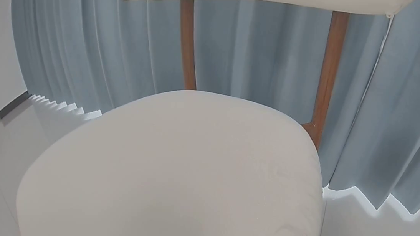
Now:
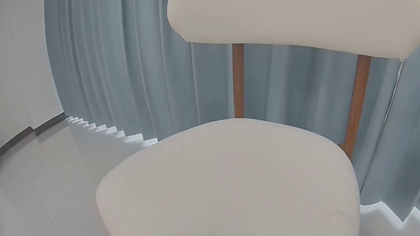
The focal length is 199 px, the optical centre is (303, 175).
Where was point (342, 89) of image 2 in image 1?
[316, 60]
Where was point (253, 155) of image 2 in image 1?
[187, 138]
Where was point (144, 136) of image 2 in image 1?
[103, 112]
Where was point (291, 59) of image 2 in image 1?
[258, 20]
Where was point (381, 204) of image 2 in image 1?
[354, 189]
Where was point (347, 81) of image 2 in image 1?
[322, 51]
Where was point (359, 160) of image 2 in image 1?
[331, 141]
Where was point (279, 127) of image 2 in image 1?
[234, 101]
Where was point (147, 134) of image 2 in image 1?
[105, 110]
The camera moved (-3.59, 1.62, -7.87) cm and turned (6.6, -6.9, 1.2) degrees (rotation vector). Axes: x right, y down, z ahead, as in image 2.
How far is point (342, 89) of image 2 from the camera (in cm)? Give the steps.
In image 1: (316, 60)
Lens distortion: too large to triangulate
Estimated depth ≈ 62.5 cm
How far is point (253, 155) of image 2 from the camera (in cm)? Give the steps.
In image 1: (187, 138)
Lens distortion: too large to triangulate
Estimated depth ≈ 32.9 cm
